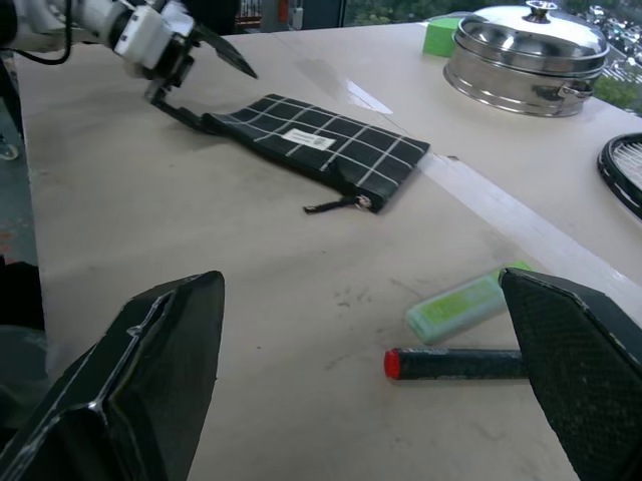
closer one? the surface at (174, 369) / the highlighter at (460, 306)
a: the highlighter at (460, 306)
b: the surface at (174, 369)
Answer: b
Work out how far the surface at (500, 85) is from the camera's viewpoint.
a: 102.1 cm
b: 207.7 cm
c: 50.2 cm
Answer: c
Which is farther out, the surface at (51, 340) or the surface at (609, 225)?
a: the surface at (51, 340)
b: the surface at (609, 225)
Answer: b
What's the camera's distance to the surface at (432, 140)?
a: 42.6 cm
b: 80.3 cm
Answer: a
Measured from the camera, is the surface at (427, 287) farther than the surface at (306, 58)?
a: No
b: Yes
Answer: a
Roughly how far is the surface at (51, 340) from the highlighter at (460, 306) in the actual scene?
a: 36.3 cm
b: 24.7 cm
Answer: b
